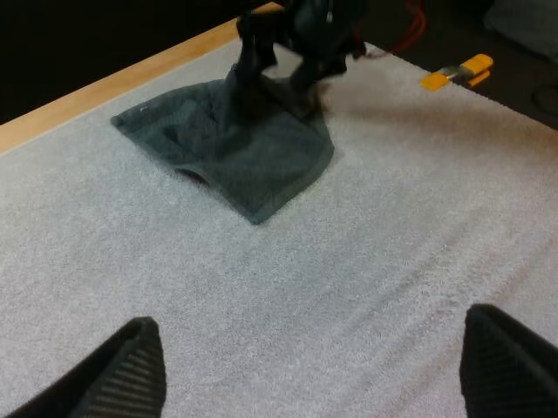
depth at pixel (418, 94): 26.8 inches
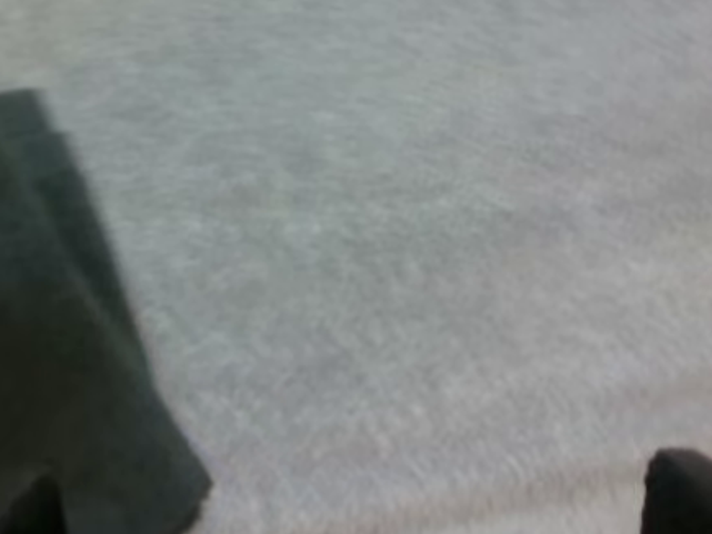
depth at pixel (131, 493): 11.6 inches
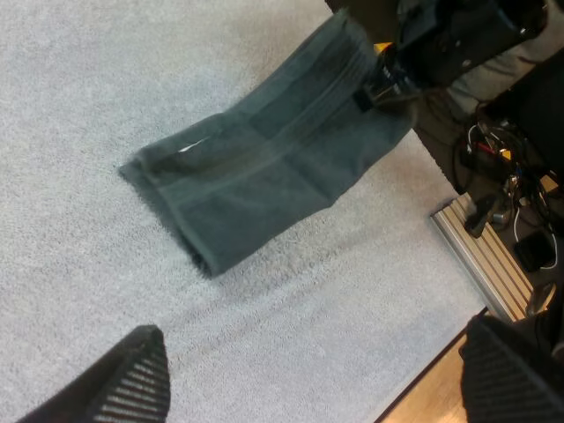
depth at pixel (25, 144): 16.4 inches
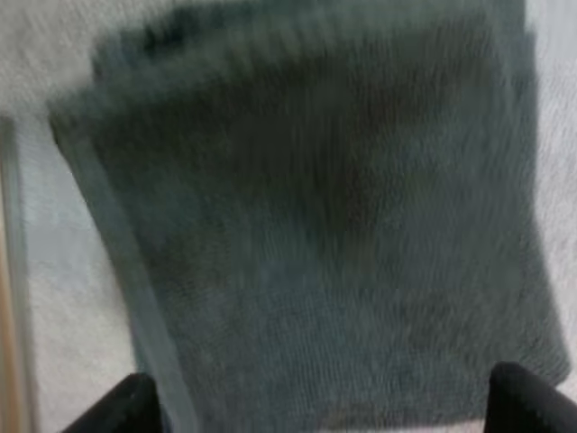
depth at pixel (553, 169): 9.3 inches
